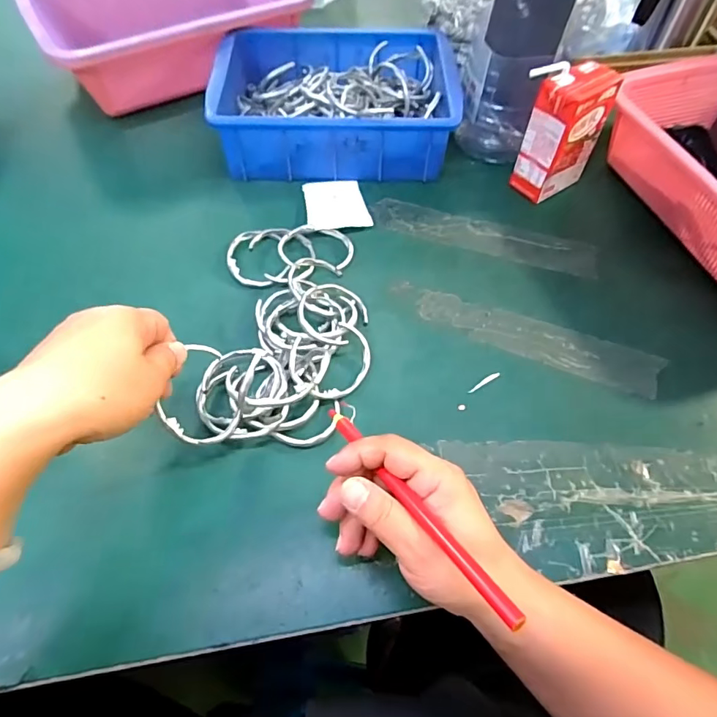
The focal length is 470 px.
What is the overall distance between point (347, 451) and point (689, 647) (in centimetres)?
105.5

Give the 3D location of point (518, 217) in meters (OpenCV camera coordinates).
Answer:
(0.160, -0.141, 0.474)

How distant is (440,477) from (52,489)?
0.842ft

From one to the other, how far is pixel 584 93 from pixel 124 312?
401 mm

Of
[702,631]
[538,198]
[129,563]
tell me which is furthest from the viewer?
[702,631]

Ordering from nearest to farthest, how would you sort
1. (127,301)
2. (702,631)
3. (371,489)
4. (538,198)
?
(371,489) < (127,301) < (538,198) < (702,631)

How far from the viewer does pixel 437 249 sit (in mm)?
445

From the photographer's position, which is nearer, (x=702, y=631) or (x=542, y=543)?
(x=542, y=543)

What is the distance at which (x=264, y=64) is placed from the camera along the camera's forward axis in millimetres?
538

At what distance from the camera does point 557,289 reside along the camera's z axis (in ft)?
1.39

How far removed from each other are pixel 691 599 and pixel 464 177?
0.97 meters

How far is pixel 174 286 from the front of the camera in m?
0.43

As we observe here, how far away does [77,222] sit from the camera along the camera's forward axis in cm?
45.9

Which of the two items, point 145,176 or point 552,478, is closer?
point 552,478

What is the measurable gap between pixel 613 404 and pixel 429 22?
464 millimetres

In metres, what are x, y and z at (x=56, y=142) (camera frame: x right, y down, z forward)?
(-0.327, -0.234, 0.512)

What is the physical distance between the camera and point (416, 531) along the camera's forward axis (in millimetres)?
247

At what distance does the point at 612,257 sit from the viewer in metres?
0.44

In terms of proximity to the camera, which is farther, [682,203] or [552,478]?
[682,203]

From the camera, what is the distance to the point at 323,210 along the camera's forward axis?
18.36 inches

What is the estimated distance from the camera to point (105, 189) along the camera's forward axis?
481 millimetres

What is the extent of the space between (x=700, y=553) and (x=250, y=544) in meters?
0.30

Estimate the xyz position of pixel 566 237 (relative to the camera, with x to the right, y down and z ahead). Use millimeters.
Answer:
(203, -118, 461)
